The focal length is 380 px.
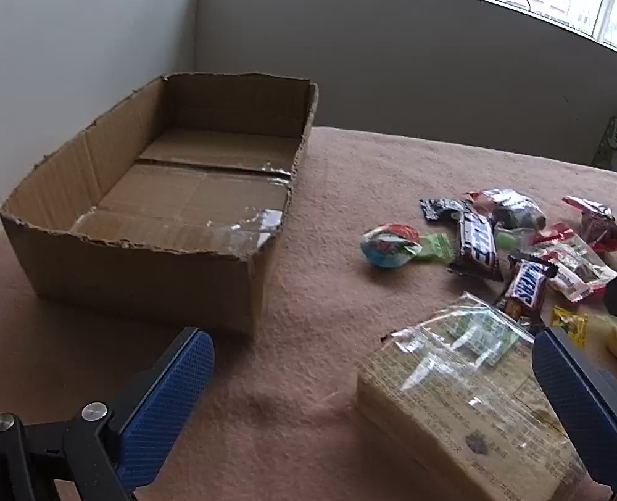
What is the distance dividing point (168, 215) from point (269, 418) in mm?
165

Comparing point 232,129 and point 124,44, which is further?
point 124,44

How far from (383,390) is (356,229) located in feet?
0.491

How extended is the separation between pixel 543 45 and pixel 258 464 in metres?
0.961

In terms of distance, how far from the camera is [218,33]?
696mm

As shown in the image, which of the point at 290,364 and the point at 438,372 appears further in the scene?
the point at 290,364

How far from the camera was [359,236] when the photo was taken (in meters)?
0.273

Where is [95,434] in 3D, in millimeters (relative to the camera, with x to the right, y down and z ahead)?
(-47, 39, 65)

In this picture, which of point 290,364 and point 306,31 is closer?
point 290,364

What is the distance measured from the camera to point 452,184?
1.116 ft

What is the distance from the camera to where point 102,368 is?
171 mm

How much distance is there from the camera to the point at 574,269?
23.6 centimetres

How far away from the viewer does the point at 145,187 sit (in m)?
0.288

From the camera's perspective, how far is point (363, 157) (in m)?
0.365

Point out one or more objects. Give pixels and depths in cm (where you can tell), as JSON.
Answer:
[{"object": "large clear-wrapped cracker pack", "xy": [467, 420]}, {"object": "empty cardboard box", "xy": [178, 204], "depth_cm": 27.6}, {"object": "white cabinet", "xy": [60, 13]}]

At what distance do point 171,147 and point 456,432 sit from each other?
1.069ft

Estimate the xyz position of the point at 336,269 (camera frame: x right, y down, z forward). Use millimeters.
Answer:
(18, 13, 244)

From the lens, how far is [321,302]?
218 millimetres
